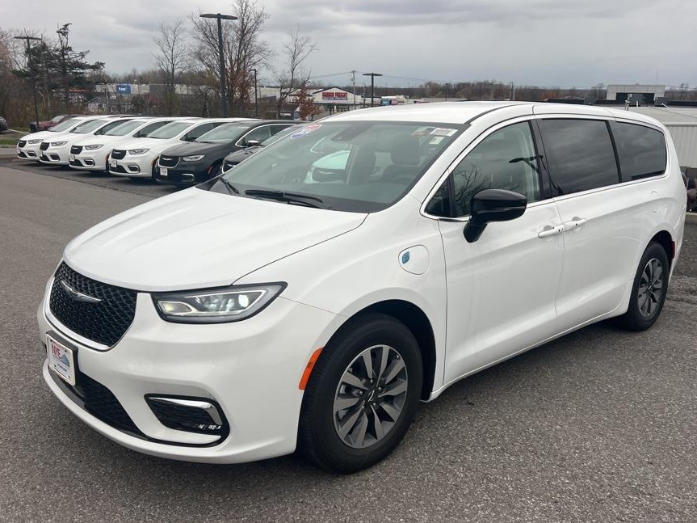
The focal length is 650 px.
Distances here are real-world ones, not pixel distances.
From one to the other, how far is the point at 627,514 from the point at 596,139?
2.69 m

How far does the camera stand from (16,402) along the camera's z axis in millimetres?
3843

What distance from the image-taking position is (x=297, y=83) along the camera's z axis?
45337 mm

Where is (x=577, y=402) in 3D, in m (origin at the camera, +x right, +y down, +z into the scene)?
(1.39, 0.85, 3.91)

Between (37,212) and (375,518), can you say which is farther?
(37,212)

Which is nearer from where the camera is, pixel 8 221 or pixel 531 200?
pixel 531 200

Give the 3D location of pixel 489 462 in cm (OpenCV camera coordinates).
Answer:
(70, 100, 322)

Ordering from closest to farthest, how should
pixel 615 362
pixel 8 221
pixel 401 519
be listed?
1. pixel 401 519
2. pixel 615 362
3. pixel 8 221

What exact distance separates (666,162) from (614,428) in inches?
104

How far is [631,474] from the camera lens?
3109 millimetres

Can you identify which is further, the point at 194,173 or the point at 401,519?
the point at 194,173

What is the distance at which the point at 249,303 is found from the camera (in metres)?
2.67

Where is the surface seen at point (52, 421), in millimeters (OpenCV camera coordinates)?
(-1623, 876, 3618)

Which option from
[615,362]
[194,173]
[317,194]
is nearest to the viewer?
[317,194]

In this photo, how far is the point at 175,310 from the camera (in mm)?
2687

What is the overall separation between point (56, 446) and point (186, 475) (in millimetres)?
752

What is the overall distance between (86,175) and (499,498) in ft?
56.7

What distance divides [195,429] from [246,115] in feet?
140

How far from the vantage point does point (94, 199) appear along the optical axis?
41.9ft

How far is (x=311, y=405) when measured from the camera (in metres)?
2.80

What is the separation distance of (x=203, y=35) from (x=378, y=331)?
40.9m

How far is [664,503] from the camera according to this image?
113 inches

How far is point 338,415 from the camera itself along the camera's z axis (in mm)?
2952
